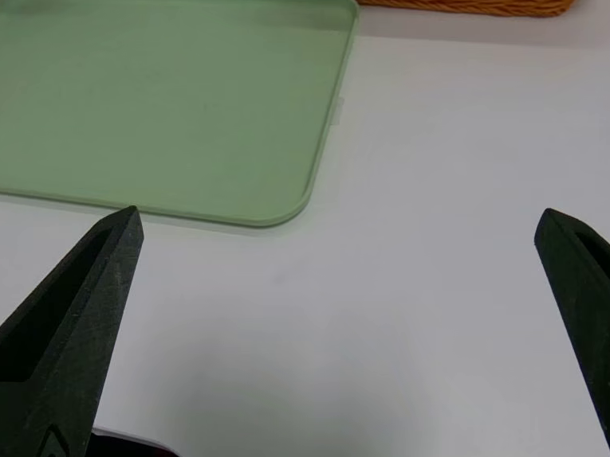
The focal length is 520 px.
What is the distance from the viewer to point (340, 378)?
28.3 cm

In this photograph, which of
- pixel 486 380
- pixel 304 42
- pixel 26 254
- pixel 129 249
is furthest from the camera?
pixel 304 42

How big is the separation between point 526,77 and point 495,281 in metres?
0.19

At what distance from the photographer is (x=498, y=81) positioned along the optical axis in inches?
16.24

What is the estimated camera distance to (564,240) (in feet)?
0.36

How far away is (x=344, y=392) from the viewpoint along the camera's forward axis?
27.9cm

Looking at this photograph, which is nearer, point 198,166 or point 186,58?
point 198,166

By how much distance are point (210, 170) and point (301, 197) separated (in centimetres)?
7.6

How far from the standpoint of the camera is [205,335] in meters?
0.30

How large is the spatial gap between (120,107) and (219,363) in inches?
9.73

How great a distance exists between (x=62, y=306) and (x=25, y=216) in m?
0.33

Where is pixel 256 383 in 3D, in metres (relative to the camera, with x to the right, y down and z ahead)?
(-0.027, 0.087, 0.286)

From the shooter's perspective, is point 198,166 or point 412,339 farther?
point 198,166

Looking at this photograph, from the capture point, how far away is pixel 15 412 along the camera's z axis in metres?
0.07

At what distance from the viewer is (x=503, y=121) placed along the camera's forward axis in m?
0.39

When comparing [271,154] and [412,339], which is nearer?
[412,339]

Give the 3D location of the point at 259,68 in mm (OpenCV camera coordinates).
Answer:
(-39, -136, 444)

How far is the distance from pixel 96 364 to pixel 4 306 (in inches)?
11.28

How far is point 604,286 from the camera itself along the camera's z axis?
93 mm

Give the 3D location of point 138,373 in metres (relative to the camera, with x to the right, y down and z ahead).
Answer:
(-0.097, 0.085, 0.295)

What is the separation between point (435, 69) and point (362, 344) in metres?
0.25

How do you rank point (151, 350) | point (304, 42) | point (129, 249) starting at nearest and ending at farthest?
point (129, 249) → point (151, 350) → point (304, 42)

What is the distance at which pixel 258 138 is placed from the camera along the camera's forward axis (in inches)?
15.59
